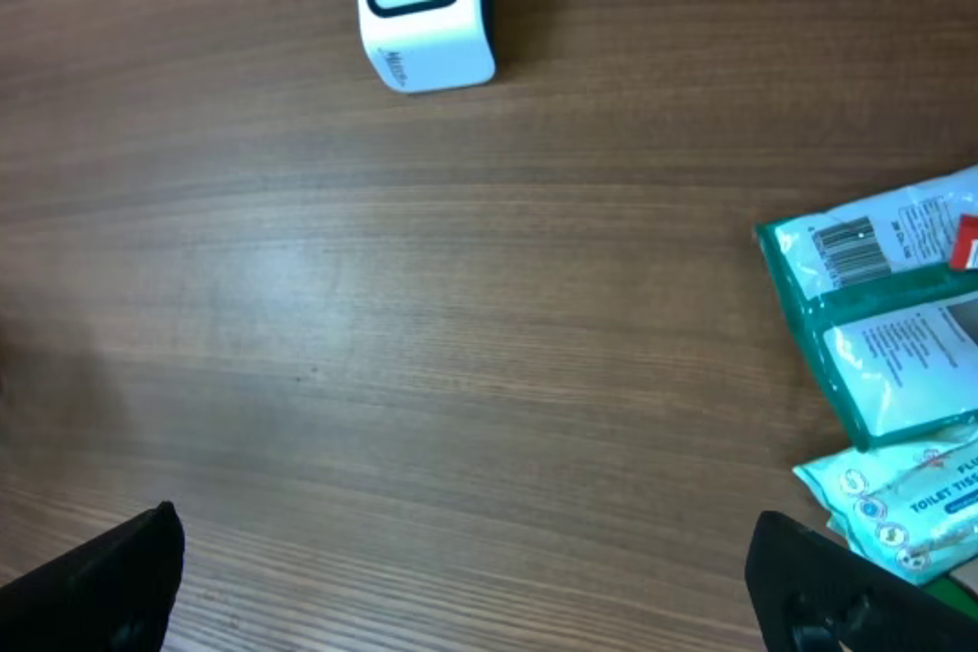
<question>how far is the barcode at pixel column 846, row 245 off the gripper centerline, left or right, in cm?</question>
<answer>Taken left-right from the claw, the barcode at pixel column 846, row 245 is located 21.5 centimetres to the right.</answer>
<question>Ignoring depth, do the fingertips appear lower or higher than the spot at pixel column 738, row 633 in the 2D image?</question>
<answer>In the 2D image, the fingertips appear higher than the spot at pixel column 738, row 633.</answer>
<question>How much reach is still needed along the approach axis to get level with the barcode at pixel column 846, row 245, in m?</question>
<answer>The gripper's remaining advance to be level with the barcode at pixel column 846, row 245 is 0.249 metres.</answer>
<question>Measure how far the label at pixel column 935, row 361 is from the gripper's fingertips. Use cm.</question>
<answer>From the end effector fingertips to the label at pixel column 935, row 361 it is 31.5 centimetres.</answer>
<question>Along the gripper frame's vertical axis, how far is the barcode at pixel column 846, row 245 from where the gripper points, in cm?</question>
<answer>In the end effector's frame, the vertical correction needed to align with the barcode at pixel column 846, row 245 is 2.5 centimetres down.</answer>
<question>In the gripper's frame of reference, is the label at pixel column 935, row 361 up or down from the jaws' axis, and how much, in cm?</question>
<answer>The up/down move of the end effector in its own frame that lines it up with the label at pixel column 935, row 361 is 6.9 centimetres down.</answer>
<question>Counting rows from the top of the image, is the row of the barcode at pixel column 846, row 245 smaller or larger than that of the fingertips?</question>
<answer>The row number is smaller for the barcode at pixel column 846, row 245.</answer>
